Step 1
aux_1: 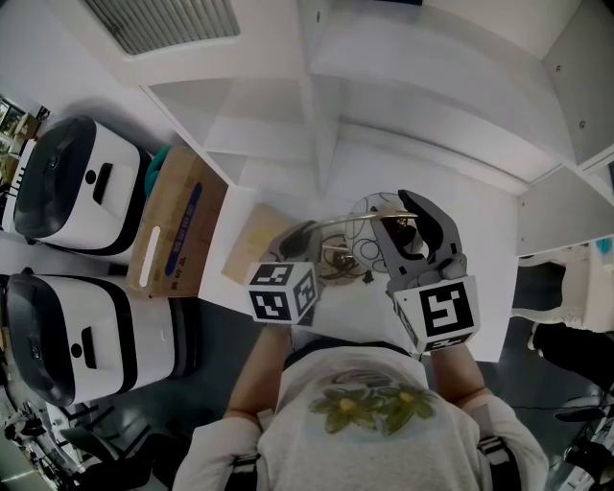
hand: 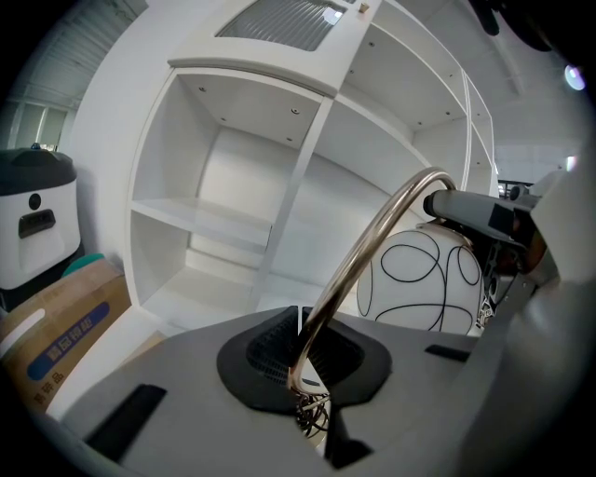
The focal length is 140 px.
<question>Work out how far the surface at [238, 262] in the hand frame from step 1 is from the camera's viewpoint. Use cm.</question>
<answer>44.8 centimeters</answer>
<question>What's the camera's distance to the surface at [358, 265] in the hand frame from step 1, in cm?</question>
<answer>7.2 centimeters</answer>
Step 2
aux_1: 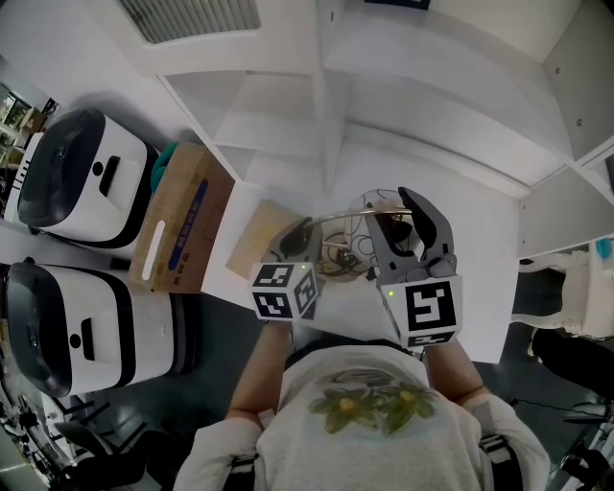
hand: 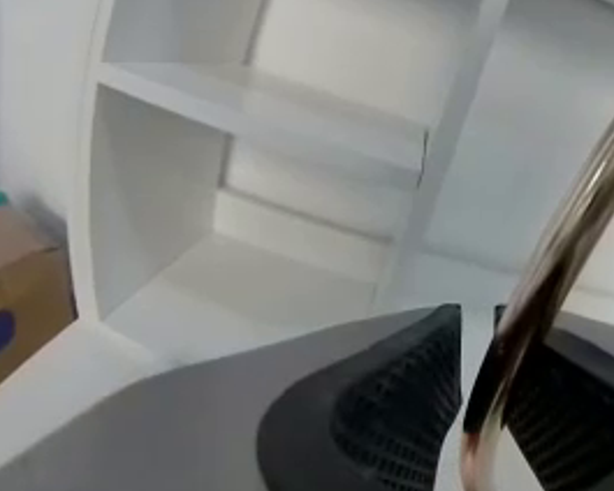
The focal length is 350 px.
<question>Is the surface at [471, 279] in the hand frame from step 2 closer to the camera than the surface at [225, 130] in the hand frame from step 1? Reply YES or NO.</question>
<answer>NO</answer>
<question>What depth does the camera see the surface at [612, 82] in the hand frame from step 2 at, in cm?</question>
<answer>29.6 centimeters</answer>
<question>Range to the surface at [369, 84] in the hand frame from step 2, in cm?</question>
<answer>40.9 centimeters</answer>
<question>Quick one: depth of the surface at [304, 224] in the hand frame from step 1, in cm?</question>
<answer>44.9 centimeters</answer>
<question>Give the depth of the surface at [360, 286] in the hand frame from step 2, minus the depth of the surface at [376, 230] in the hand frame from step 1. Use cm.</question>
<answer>43.9 centimeters</answer>
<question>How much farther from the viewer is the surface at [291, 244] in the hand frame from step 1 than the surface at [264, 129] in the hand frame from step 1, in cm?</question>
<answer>16.9 centimeters</answer>
